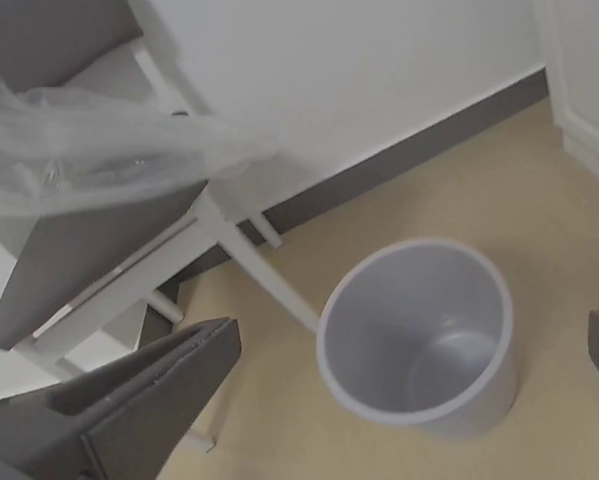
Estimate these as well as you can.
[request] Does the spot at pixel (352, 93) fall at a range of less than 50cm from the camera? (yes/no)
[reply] No
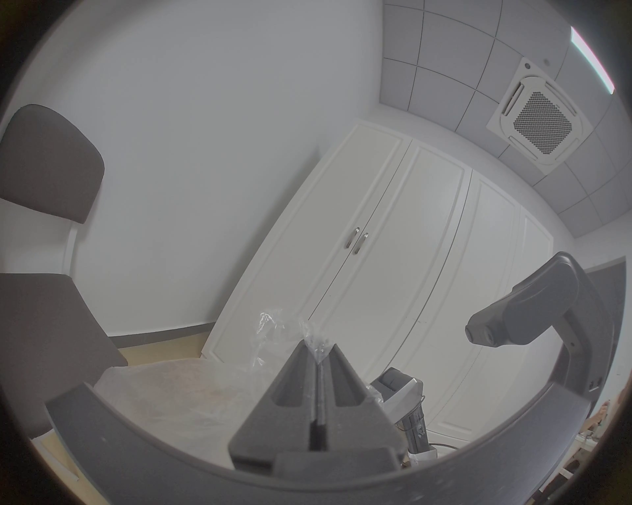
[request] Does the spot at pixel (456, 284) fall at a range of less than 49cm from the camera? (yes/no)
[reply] No
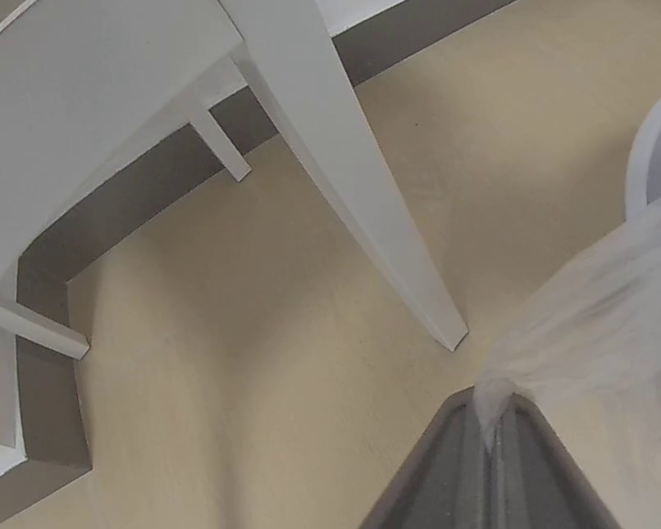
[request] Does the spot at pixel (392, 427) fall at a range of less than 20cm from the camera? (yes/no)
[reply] No
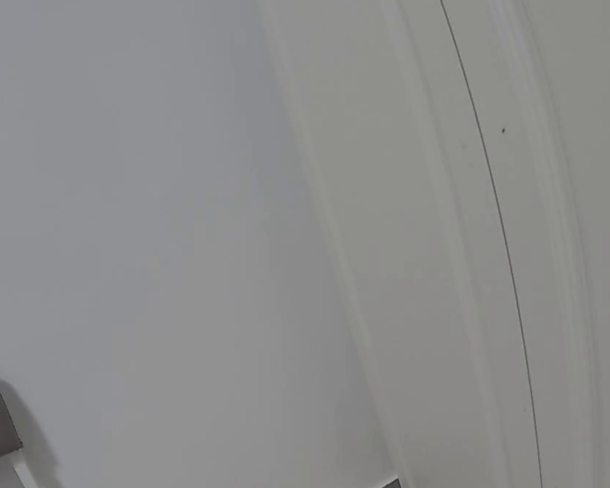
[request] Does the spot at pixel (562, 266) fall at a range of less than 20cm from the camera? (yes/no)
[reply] No
